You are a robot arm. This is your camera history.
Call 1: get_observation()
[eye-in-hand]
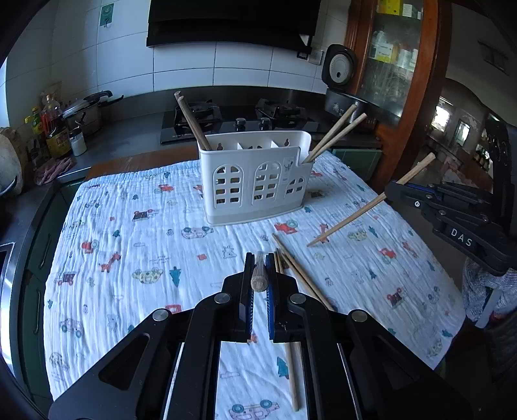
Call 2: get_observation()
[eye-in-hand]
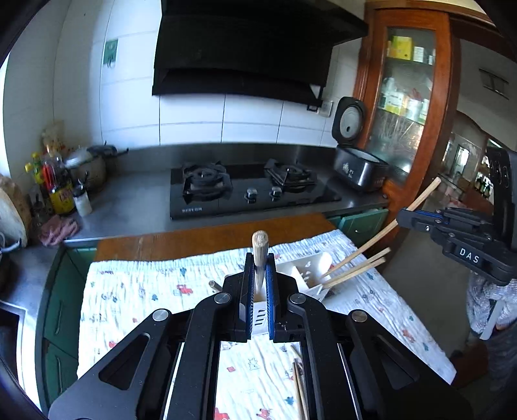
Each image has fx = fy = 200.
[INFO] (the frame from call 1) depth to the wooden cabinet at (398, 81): 766 mm
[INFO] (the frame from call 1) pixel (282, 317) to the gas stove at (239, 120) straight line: 775 mm
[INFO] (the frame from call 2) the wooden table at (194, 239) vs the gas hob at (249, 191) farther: the gas hob
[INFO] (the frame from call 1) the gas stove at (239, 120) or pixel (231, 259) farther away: the gas stove at (239, 120)
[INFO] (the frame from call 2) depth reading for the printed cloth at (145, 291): 366 mm
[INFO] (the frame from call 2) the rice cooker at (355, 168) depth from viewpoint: 938 mm
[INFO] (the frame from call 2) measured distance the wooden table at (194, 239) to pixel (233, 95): 742 mm
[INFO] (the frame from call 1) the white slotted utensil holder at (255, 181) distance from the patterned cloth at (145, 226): 213 mm
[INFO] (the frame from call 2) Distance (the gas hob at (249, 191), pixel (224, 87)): 508 mm
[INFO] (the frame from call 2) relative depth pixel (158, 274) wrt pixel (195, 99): -412 mm
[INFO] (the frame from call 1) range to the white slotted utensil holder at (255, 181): 300 mm
